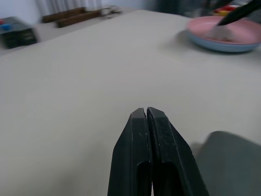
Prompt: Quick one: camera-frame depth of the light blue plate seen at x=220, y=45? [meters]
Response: 0.336m

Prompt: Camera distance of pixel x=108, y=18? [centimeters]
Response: 60.3cm

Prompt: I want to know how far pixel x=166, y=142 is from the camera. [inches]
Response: 2.6in

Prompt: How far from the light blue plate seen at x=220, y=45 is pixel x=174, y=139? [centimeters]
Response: 34.5cm

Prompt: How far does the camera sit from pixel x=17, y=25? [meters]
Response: 0.434m

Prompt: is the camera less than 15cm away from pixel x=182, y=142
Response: Yes

